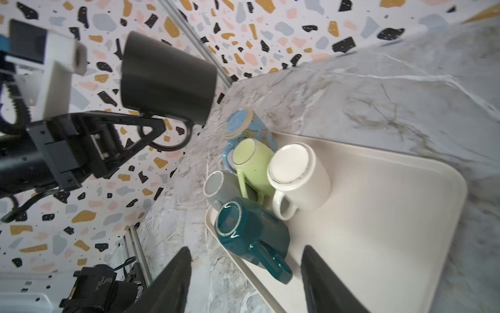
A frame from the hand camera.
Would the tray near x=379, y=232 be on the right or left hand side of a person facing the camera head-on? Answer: left
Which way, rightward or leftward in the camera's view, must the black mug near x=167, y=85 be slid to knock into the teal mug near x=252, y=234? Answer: rightward
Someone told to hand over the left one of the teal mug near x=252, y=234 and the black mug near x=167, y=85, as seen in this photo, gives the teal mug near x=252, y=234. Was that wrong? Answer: yes
